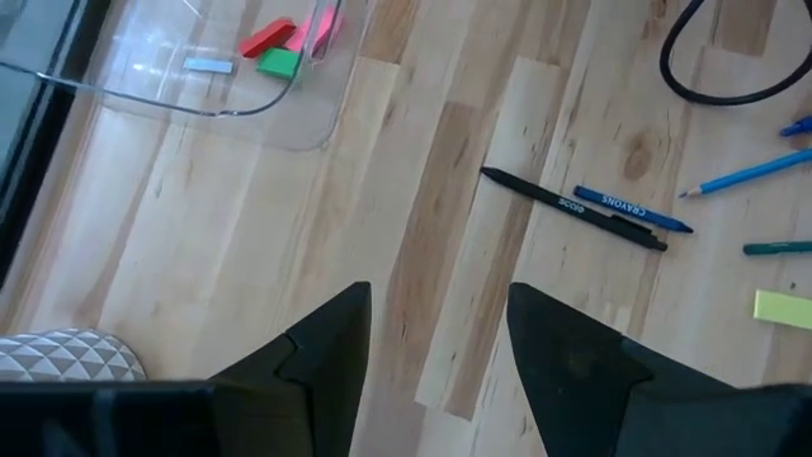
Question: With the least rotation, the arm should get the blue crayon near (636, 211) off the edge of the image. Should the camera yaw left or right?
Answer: left

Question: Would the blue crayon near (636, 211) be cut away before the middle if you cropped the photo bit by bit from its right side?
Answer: yes

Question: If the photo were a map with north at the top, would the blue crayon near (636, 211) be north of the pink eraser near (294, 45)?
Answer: no

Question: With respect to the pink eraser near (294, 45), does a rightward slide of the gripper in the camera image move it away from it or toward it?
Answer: away from it

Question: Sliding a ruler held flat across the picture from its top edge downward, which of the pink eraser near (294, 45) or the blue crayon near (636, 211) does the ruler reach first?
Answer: the pink eraser

